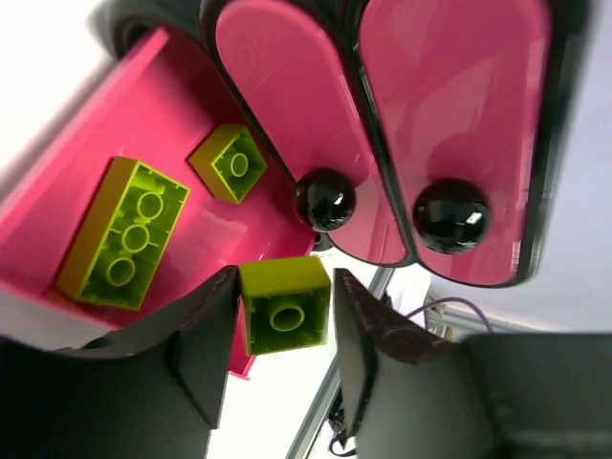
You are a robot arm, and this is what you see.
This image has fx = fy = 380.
Prompt: Viewing the camera frame through a mirror by mistake, on which side of the gripper would the oblong lime-green brick seen at (x=122, y=234) seem to be, right or left?
Response: Right

Prompt: A curtain drawn across the picture starting from the left side would cover which first, the oblong lime-green brick seen at (x=122, y=234) or the small square lime-green brick seen at (x=229, y=162)?
Response: The oblong lime-green brick

Prompt: Which side of the round black knob seen at (x=324, y=200), right or left from the camera's view, can a gripper come in from sideways with no risk of bumping the small square lime-green brick seen at (x=229, y=162)?
Response: Right

